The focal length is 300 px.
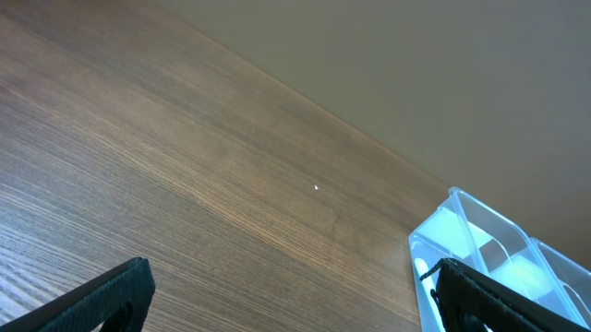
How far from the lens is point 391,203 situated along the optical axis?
0.47 m

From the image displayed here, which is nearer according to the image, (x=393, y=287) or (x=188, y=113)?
(x=393, y=287)

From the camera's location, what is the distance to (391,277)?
0.35 metres

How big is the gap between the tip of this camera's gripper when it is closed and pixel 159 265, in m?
0.18

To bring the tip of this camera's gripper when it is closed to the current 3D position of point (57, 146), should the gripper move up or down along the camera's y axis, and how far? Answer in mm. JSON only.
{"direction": "up", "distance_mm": 52}

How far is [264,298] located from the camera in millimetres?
258

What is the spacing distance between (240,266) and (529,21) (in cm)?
55.8

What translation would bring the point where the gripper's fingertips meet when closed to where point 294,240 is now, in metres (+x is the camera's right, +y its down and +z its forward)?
(-0.001, 0.045, 0.225)

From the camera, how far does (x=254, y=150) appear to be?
40.2 cm

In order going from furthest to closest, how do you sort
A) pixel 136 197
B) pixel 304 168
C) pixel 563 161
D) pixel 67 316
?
1. pixel 563 161
2. pixel 304 168
3. pixel 136 197
4. pixel 67 316

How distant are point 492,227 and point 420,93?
274 millimetres

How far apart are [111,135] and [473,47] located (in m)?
0.55

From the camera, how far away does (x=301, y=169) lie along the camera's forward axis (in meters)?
0.42

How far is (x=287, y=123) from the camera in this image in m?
0.50

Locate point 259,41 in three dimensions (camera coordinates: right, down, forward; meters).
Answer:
(-0.071, -0.240, 0.577)

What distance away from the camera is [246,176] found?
1.174 ft

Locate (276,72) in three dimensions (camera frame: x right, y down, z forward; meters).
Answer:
(-0.038, -0.189, 0.602)

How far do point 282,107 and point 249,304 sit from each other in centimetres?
35.9

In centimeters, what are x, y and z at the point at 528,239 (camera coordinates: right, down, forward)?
(30.3, 9.5, 38.6)

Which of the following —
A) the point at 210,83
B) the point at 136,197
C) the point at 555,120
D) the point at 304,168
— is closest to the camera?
the point at 136,197

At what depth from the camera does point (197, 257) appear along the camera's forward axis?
256mm

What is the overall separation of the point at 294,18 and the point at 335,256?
42.6cm

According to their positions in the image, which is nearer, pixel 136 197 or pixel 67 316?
pixel 67 316

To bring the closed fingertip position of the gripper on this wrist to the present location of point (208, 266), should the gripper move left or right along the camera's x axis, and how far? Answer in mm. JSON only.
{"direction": "left", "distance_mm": 74}

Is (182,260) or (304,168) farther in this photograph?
(304,168)

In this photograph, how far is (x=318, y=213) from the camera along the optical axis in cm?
36.9

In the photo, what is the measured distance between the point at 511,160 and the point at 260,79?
0.53 meters
